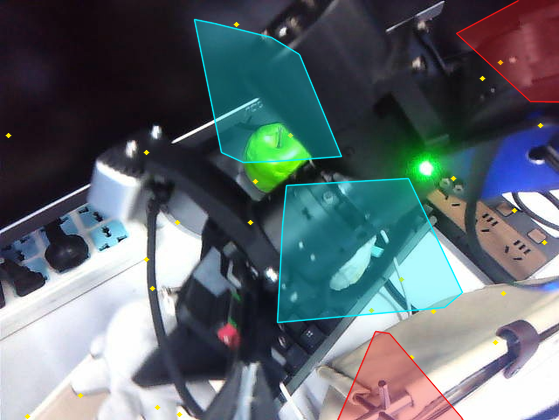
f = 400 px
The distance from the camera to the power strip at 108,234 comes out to 435 millimetres.
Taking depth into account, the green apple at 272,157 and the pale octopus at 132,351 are 263 millimetres apart.
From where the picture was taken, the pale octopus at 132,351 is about 222 millimetres away.
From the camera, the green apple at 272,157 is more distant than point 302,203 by 236 millimetres.
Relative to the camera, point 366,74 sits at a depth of 164 millimetres.
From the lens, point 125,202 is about 175 millimetres away.
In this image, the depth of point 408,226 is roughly 431 millimetres.
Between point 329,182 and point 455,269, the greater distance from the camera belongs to point 455,269.
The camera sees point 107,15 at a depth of 256 millimetres.
